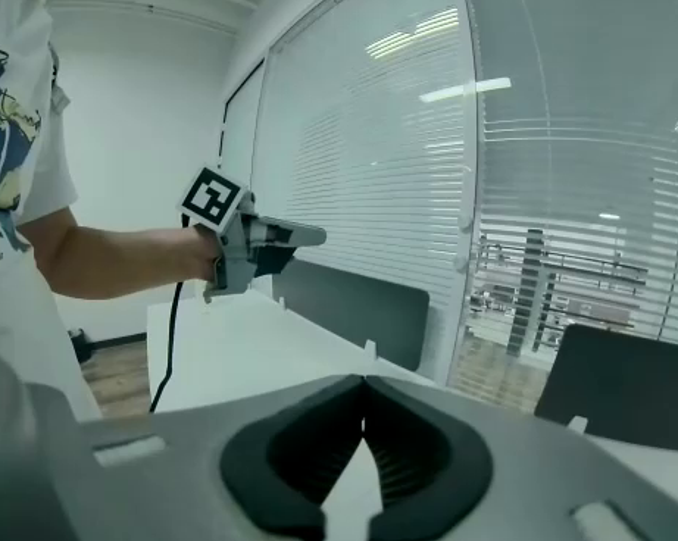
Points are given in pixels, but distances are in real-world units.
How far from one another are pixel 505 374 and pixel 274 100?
155.4 centimetres

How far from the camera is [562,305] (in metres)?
0.317

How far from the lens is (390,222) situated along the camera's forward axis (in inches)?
23.57

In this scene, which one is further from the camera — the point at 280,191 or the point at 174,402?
the point at 280,191

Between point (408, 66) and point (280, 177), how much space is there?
2.380 feet

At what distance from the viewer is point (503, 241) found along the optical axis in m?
0.400

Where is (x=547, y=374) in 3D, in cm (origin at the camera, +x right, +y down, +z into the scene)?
(44.0, 23.0, 33.2)

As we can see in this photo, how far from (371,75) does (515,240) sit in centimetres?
67.9

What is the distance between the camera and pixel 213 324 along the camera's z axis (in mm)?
834

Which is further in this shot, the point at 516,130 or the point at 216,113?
the point at 216,113

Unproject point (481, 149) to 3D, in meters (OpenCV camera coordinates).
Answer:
(0.319, -0.278, 0.404)

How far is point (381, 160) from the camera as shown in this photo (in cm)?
60.0

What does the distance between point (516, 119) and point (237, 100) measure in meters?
2.094

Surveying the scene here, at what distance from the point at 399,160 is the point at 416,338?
19.16 inches

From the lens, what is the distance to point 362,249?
26.80 inches

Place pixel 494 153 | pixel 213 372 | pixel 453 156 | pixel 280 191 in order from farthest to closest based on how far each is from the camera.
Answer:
pixel 280 191
pixel 213 372
pixel 453 156
pixel 494 153

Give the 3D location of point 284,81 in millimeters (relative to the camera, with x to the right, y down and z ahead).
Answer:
(-319, -1011, 975)

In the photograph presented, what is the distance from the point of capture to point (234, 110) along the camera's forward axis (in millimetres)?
1602

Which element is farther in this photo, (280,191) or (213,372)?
(280,191)

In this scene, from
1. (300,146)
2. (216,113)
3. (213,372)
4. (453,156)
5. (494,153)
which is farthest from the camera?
(216,113)

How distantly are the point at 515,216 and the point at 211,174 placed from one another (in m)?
0.537

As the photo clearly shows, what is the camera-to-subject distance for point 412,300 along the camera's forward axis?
1.791 feet

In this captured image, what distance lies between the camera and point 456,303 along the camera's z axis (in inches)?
18.79
